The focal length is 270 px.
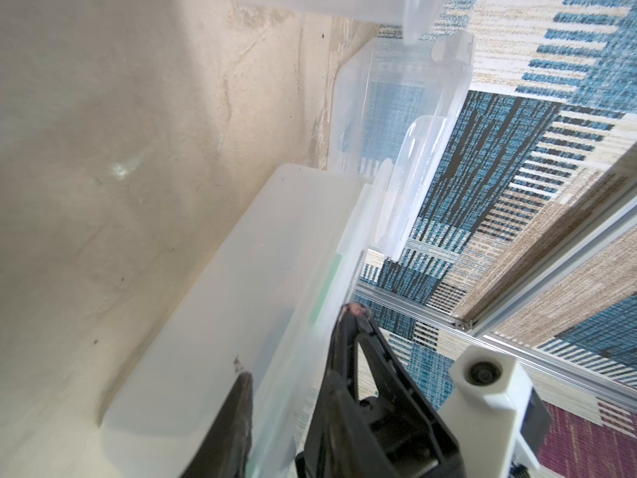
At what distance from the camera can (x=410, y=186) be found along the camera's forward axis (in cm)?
26.3

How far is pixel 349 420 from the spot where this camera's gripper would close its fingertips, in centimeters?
2.8

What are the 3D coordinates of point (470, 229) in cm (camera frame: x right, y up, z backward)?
(30.1, 1.9, -57.1)

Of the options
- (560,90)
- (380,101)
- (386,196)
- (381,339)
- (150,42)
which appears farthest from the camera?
(560,90)

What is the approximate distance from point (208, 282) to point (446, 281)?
68.1 cm

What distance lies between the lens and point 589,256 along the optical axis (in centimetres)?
47.3

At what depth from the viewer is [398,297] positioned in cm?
82.0

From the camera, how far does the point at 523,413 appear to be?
16.5 centimetres

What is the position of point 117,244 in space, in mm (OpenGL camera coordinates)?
(-72, -2, -88)

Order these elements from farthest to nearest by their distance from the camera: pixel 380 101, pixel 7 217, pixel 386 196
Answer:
pixel 386 196, pixel 380 101, pixel 7 217

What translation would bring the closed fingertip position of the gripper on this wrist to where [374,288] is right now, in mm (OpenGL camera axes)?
(173, -92, -739)

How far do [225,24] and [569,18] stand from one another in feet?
1.341

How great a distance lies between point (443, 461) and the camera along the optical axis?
0.136m

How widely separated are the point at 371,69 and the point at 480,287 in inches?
23.40

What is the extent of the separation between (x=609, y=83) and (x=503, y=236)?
0.860 feet

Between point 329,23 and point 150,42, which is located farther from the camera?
point 329,23

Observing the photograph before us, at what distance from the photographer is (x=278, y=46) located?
147 mm

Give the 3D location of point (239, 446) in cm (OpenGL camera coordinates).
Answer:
(-2.0, -5.0, -6.8)

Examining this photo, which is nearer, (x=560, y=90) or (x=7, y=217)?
(x=7, y=217)

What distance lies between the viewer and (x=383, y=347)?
142 millimetres

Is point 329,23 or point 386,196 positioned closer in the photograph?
point 329,23

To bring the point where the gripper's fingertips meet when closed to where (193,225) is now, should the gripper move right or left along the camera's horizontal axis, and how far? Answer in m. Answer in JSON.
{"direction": "left", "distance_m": 0.051}

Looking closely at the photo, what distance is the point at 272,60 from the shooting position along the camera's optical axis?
144mm

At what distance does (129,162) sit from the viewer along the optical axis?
0.083 metres

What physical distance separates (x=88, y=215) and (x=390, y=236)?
282 millimetres

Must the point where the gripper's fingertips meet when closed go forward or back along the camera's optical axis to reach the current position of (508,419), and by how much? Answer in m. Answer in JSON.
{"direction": "forward", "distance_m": 0.067}

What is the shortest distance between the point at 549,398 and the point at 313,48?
2.954 ft
